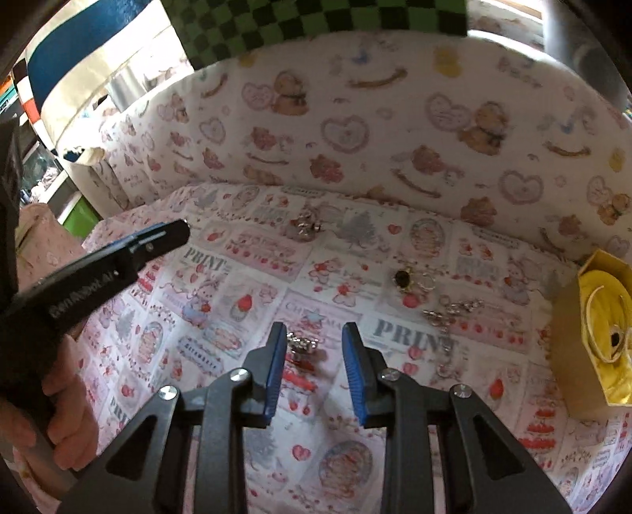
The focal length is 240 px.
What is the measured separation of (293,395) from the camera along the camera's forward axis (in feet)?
0.417

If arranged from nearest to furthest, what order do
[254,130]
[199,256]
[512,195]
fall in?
[512,195] → [254,130] → [199,256]

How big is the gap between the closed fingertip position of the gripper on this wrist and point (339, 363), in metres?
0.025

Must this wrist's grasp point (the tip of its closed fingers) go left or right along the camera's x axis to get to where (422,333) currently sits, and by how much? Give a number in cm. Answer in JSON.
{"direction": "right", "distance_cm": 6.4}

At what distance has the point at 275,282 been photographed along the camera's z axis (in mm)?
170

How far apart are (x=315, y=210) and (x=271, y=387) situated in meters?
0.156

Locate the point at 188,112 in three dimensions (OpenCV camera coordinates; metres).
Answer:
(-0.125, -0.152, 0.180)

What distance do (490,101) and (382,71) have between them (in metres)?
0.065

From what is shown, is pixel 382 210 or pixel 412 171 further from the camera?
pixel 382 210

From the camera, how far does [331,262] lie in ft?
0.566

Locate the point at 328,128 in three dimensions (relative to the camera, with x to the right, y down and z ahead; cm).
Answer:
(1.0, -10.0, 15.5)

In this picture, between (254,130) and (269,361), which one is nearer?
(269,361)

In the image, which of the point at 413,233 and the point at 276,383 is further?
the point at 413,233

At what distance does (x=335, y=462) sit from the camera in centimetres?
10.0

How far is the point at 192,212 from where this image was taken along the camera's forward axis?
241mm

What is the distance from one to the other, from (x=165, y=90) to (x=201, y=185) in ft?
0.441

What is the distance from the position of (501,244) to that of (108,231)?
21.53 inches

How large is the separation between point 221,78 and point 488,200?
0.739 feet

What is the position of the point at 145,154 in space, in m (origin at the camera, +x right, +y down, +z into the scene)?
(-0.245, -0.163, 0.261)

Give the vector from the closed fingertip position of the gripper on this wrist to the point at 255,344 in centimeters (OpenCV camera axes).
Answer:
(-3.9, 1.4, 1.9)

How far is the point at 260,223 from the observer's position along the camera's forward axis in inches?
8.02

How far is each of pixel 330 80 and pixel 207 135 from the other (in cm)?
14.4

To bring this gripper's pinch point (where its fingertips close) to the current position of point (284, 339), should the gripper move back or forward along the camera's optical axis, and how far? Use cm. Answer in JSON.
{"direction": "back", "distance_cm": 2.1}

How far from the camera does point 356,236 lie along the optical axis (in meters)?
0.180

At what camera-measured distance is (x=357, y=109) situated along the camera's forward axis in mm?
133

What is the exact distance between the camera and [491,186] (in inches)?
5.07

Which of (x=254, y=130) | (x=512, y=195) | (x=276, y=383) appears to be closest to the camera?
(x=276, y=383)
